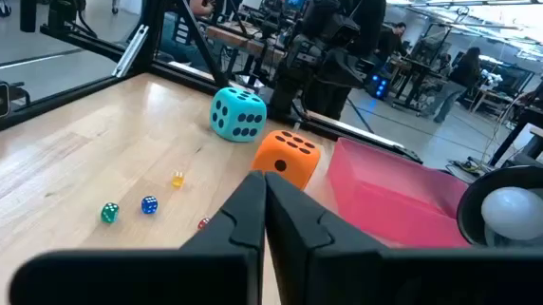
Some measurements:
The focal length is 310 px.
In the tool frame, the green die at (109, 214) is offset from the fingertips by 0.141 m left, 0.132 m down and 0.166 m forward.
The remaining forward travel before the fingers are even with the orange die at (287, 157) is 0.288 m.
Horizontally, the orange die at (287, 157) is offset from the gripper to the right.
